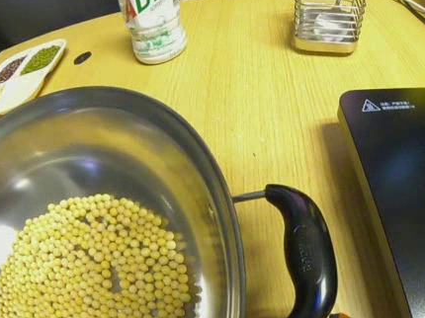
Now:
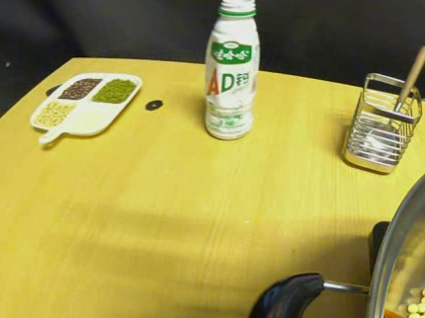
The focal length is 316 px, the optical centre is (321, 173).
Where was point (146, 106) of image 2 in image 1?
[75, 61]
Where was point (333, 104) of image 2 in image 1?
[275, 6]
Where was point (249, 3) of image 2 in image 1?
out of view
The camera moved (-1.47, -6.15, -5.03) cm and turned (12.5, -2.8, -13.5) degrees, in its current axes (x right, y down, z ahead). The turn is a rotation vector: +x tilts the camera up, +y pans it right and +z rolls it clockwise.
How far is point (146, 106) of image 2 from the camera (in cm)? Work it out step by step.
Same point in image 1: (75, 61)
Lens distortion: too large to triangulate
Depth ≈ 42.4 cm
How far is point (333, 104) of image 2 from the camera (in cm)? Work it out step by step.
Same point in image 1: (275, 6)
Lens distortion: too large to triangulate
Depth ≈ 52.5 cm
